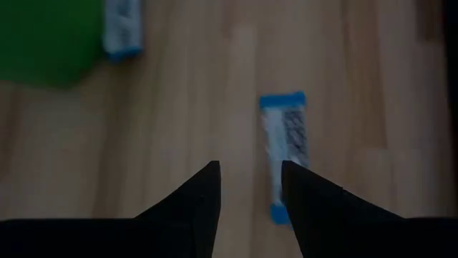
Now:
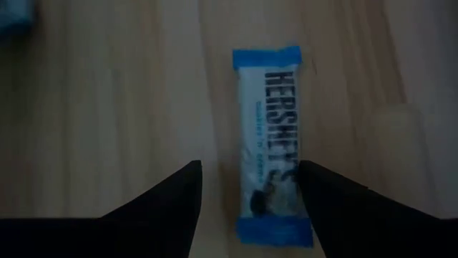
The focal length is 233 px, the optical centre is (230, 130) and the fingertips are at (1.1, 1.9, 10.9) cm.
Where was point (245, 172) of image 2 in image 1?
[274, 177]
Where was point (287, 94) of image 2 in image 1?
[299, 125]
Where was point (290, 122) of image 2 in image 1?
[302, 143]
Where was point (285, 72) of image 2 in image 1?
[295, 111]
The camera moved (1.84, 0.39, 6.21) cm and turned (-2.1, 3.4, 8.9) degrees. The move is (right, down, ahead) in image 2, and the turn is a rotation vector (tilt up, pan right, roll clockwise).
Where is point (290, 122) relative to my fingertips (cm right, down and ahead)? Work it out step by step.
Same point in image 1: (302, 143)
Lens distortion: small
Corrected for the turn = (302, 143) rotated by (2.1, -3.4, -8.9) degrees = (288, 124)
Shift in x = 288 - 290 = -2 px, too small to triangulate
Depth by eye ≈ 10.8 cm
Right of the camera = (x - centre x) · depth / focal length = (290 - 230) · 10.8 / 233 = 2.8 cm
Down from the camera = (y - centre y) · depth / focal length = (122 - 130) · 10.8 / 233 = -0.4 cm
Offset = (right, down, depth) - fingertips = (2.8, -0.4, 10.8) - (1.1, 1.9, 10.9) = (1.7, -2.3, -0.1) cm
If I closed now, would that point be between the fingertips? no
